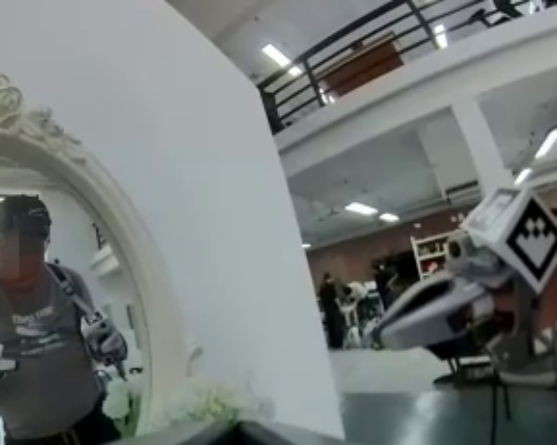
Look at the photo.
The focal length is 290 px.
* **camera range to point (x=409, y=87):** 2.70 metres
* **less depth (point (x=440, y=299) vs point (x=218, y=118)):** point (x=440, y=299)
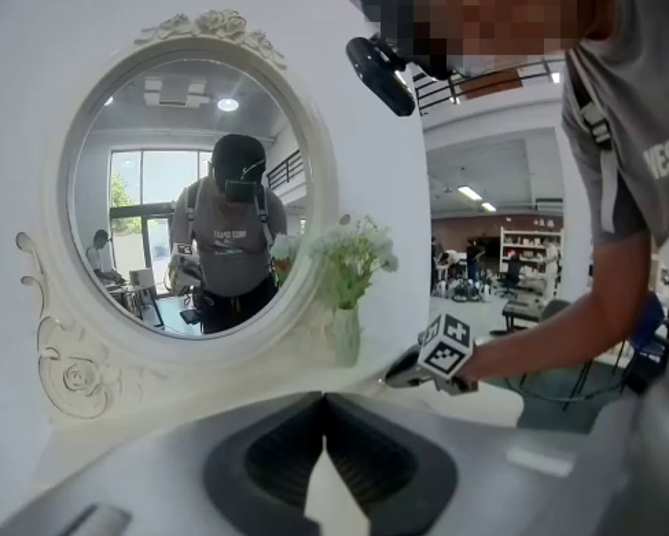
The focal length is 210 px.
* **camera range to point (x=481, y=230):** 5.08 metres
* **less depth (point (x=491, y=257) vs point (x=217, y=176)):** point (x=217, y=176)
